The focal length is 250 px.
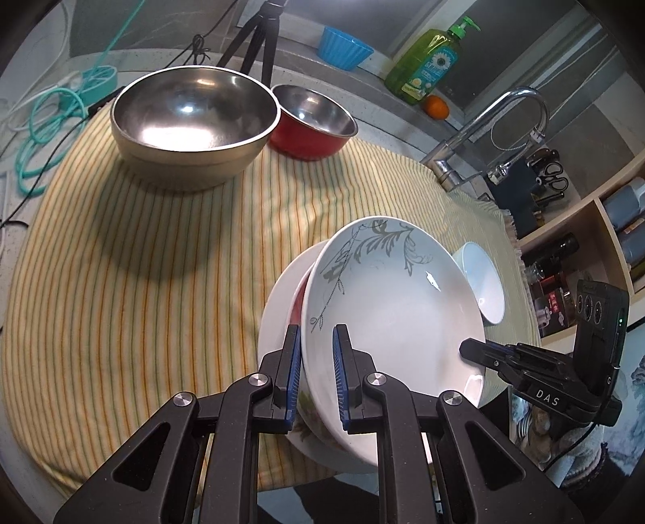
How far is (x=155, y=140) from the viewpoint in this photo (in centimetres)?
16.6

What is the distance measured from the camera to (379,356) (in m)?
0.168

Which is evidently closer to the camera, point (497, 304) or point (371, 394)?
point (371, 394)

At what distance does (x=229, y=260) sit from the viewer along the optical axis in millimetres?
187

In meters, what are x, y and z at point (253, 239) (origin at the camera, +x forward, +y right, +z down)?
(0.202, -0.055, -0.024)

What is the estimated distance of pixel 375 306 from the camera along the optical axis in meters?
0.182

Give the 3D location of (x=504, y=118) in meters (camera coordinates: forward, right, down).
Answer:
(0.527, 0.612, -0.491)

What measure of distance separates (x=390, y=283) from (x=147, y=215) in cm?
20.9

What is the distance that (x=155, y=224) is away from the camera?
0.168 meters

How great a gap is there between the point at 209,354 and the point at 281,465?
3.91 inches

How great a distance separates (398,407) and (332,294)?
0.334 ft

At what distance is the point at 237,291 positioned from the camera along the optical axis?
0.593ft

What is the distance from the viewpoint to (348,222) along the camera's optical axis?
0.264 meters

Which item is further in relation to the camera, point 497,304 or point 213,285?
point 497,304

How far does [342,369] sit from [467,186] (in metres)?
0.769

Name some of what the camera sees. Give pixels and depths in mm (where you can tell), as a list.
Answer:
- large steel bowl [194, 117]: 186 mm
- blue ribbed bowl [345, 46]
- tripod [262, 36]
- pale blue bowl [483, 278]: 295 mm
- red bowl [312, 121]
- green soap bottle [427, 61]

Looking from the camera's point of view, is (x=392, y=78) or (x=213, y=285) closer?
(x=213, y=285)

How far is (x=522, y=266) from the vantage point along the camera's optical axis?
504mm
